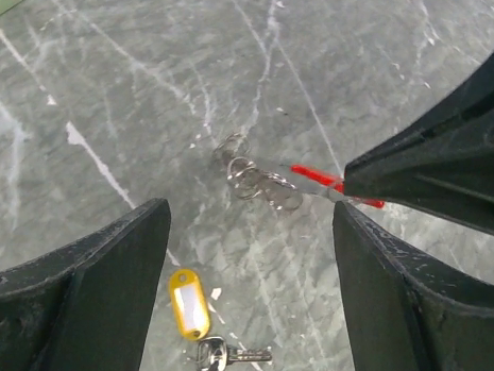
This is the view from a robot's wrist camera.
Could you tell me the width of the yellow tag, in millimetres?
22
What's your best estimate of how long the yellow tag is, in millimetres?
49
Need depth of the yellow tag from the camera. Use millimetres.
286
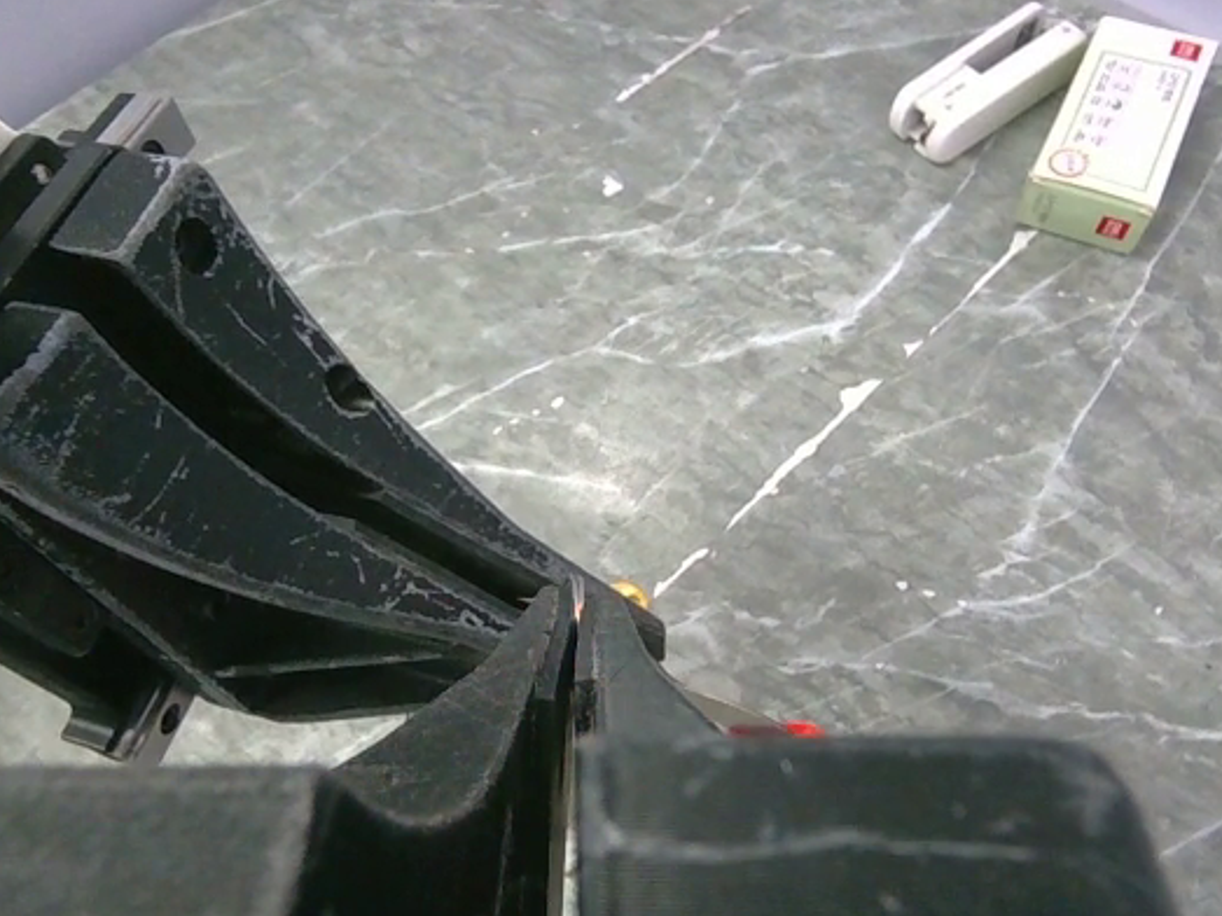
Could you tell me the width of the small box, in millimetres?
53
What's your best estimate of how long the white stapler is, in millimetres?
102
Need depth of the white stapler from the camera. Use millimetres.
456
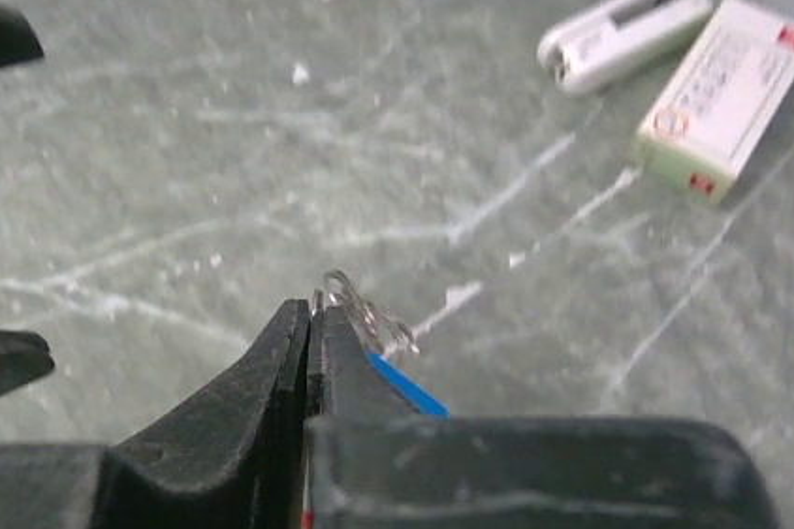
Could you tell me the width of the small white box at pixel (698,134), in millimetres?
54
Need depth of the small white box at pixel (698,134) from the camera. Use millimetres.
388
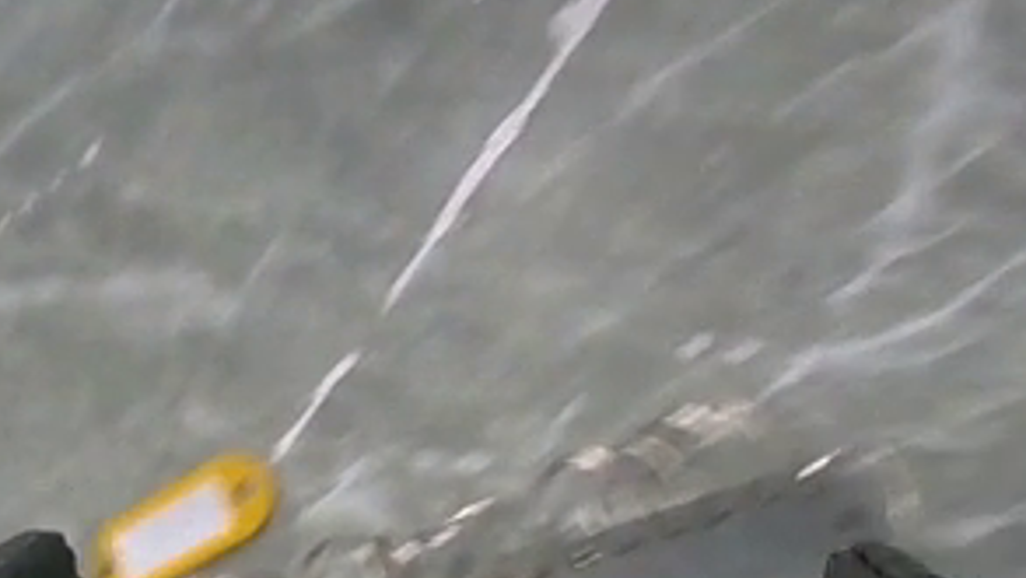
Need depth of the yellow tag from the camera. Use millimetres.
322
